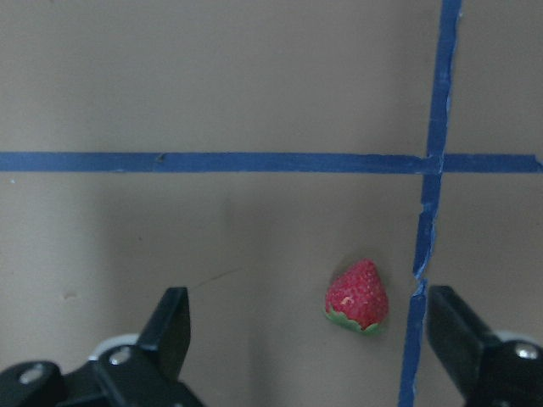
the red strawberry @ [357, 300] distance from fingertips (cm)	4.3
